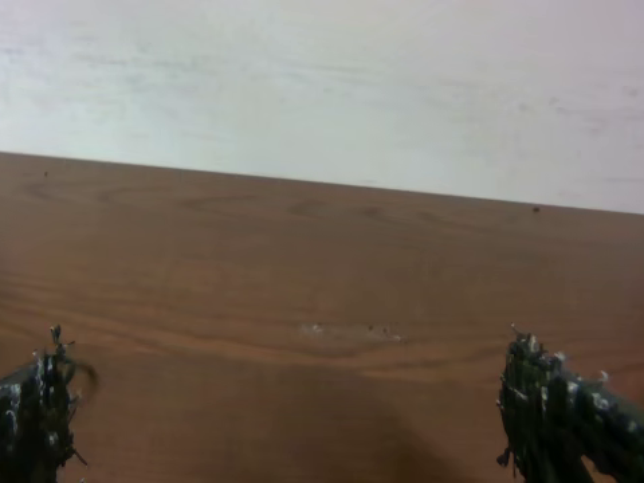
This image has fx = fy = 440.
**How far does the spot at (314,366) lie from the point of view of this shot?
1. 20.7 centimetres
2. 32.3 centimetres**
2

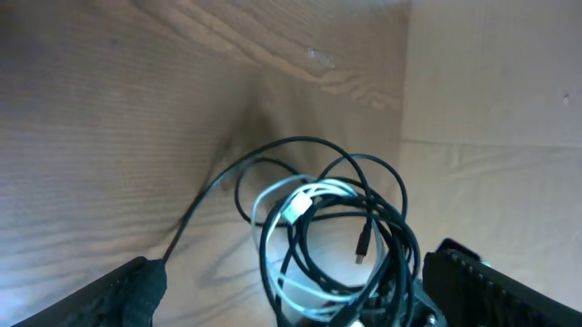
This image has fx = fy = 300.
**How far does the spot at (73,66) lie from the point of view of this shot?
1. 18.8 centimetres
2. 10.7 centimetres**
1

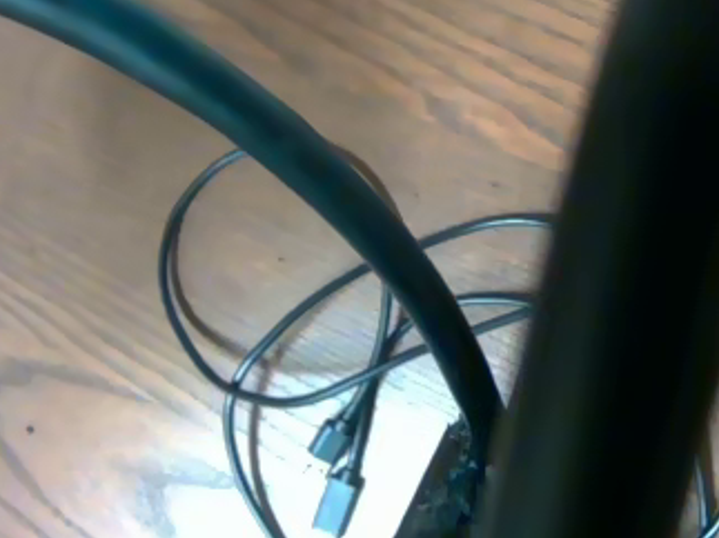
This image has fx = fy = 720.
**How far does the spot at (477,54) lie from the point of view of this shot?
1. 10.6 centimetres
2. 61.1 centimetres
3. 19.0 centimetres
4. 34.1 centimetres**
4

